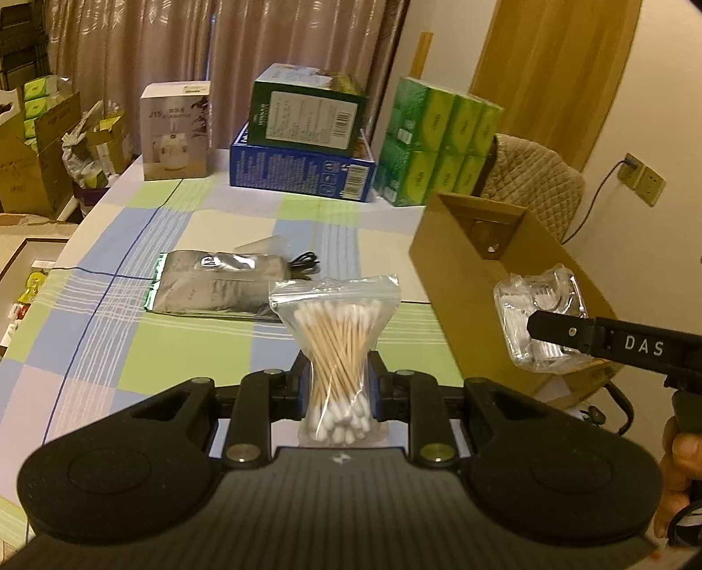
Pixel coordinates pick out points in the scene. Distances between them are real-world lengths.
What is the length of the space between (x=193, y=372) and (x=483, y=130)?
714mm

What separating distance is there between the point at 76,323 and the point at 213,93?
1.355m

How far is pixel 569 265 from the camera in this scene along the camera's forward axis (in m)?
0.449

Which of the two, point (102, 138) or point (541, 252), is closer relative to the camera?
point (541, 252)

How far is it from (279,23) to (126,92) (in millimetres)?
836

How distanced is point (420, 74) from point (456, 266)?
86.4cm

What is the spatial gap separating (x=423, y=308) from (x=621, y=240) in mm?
744

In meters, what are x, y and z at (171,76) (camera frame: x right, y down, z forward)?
(-0.850, -0.992, 1.172)

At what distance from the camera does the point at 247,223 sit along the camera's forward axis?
0.533 meters

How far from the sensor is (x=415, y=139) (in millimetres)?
585

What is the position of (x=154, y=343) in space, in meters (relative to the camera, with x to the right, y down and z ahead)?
(-0.229, 0.069, 0.334)

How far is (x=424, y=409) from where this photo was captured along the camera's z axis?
8.0cm

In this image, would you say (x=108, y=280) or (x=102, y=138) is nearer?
(x=108, y=280)

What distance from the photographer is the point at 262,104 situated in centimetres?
50.1

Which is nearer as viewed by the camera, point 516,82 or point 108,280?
point 108,280

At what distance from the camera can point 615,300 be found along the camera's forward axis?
29.17 inches

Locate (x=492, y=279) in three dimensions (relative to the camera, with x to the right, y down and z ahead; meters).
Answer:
(0.158, -0.006, 0.346)

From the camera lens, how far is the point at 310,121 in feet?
1.754

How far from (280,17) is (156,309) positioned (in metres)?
1.417

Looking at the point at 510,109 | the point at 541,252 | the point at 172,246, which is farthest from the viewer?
the point at 510,109

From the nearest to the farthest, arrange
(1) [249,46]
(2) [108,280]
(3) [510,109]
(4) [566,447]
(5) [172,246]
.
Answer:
1. (4) [566,447]
2. (2) [108,280]
3. (5) [172,246]
4. (3) [510,109]
5. (1) [249,46]

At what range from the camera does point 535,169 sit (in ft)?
2.594

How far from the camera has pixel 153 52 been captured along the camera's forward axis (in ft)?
3.459
